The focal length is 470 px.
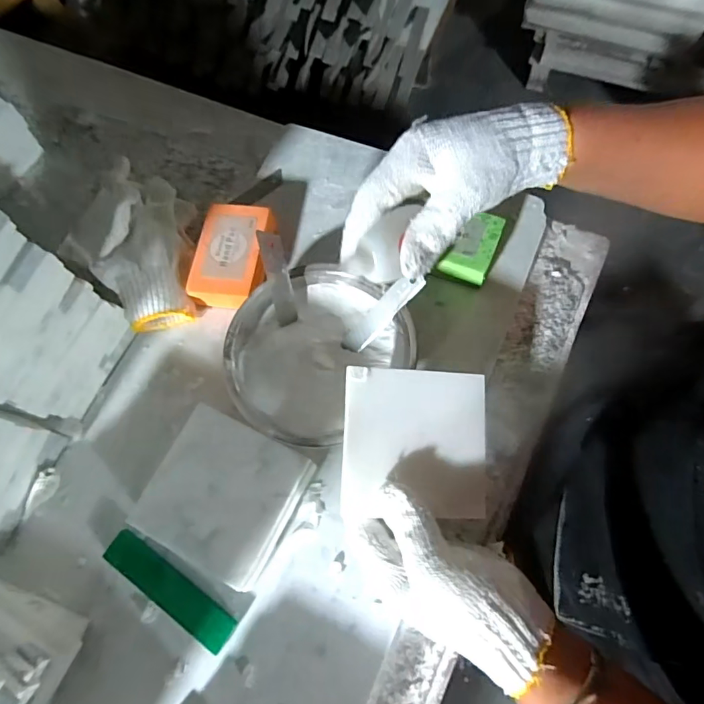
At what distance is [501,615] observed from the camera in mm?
269

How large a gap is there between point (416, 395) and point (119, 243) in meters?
0.295

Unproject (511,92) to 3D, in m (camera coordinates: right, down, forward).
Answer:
(0.570, -0.928, 1.678)

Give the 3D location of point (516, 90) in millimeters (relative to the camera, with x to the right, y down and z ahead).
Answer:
(584, -930, 1664)

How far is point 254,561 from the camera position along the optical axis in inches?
12.89

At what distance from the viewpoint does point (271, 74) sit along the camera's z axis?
1459mm

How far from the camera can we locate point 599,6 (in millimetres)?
1234

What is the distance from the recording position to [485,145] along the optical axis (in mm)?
281

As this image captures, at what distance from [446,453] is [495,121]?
217 mm

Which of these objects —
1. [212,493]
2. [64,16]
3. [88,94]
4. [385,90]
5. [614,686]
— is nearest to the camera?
[614,686]

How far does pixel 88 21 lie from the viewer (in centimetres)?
154.4

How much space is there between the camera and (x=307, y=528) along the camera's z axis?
360 mm

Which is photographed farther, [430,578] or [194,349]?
[194,349]

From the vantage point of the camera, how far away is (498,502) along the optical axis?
14.62 inches

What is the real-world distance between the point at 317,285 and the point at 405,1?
1239 millimetres

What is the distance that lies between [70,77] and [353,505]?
60.8 centimetres

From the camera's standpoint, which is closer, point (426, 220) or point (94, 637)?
point (426, 220)

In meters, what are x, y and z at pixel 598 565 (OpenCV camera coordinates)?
(0.213, 0.185, 0.406)

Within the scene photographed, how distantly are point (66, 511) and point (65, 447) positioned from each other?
5.3cm

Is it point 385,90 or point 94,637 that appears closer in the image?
point 94,637

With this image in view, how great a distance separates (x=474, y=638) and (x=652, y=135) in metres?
0.328

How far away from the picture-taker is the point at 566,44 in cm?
138.2

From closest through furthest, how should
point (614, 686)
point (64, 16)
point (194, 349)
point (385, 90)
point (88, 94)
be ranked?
point (614, 686)
point (194, 349)
point (88, 94)
point (385, 90)
point (64, 16)
